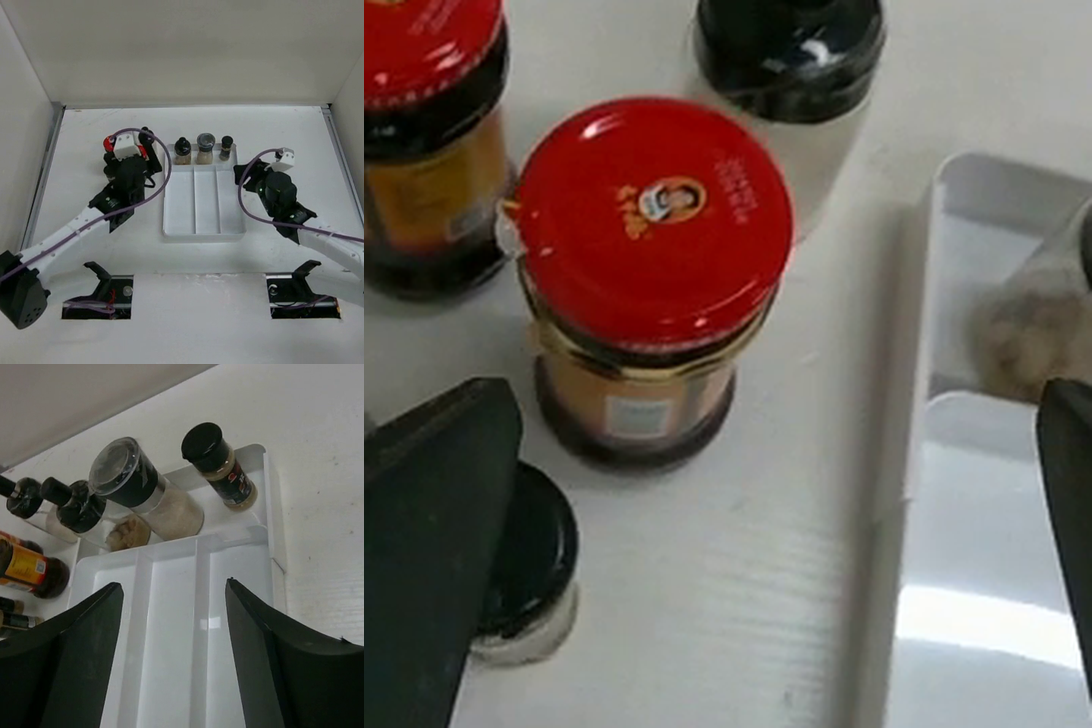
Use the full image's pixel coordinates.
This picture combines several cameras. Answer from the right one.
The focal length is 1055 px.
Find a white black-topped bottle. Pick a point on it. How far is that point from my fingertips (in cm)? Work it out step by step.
Where the fingertips would meet: pixel (775, 405), depth ≈ 14.9 cm
White black-topped bottle: pixel (791, 47), depth ≈ 30.4 cm
Ahead = object depth - fingertip depth = 30.4 - 14.9 = 15.5 cm
Right of the fingertips ≈ 0.0 cm
Down from the fingertips ≈ -8.6 cm
Distance = √(ahead² + right² + down²) = √(15.5² + 0.0² + (-8.6)²) = 17.7 cm
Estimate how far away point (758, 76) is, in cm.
30.5
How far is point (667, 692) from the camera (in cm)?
32.9
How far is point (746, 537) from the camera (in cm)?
35.4
